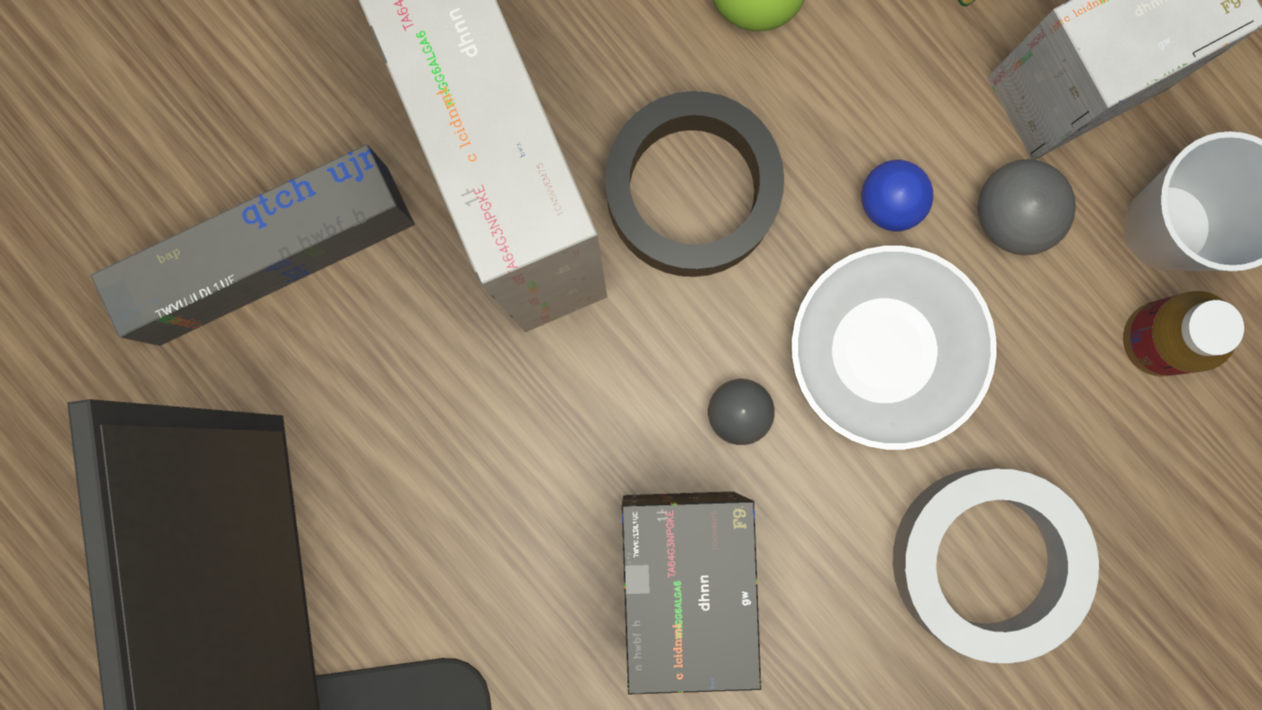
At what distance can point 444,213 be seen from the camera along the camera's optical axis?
3.333ft

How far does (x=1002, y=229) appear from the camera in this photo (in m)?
0.97

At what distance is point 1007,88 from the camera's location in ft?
3.26

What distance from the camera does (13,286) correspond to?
1.01 m

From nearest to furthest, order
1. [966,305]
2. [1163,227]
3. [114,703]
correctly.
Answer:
[114,703], [1163,227], [966,305]

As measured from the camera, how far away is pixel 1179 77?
0.94m

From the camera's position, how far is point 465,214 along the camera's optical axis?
71.0 centimetres

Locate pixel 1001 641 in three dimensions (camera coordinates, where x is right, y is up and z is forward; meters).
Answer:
(0.213, -0.164, 0.955)

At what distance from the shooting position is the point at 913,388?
1.01 metres

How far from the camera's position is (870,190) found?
98.3cm

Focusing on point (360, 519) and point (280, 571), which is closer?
point (280, 571)

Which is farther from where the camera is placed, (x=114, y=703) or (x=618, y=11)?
(x=618, y=11)

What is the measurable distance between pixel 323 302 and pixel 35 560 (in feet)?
0.76

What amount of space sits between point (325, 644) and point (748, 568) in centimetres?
30.3

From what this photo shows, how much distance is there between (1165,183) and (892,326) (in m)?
0.18

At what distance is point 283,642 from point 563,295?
0.23m

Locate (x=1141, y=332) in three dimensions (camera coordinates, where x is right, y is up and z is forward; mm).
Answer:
(299, 13, 975)
